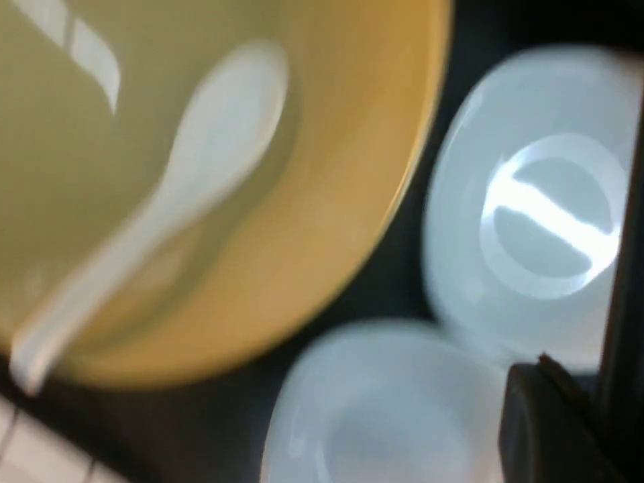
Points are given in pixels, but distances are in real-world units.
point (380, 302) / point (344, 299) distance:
1.8 cm
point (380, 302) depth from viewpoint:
30.9 cm
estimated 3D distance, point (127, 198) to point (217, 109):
6.7 cm
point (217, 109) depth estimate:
29.3 cm
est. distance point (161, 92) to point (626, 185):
23.4 cm
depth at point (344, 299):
31.2 cm
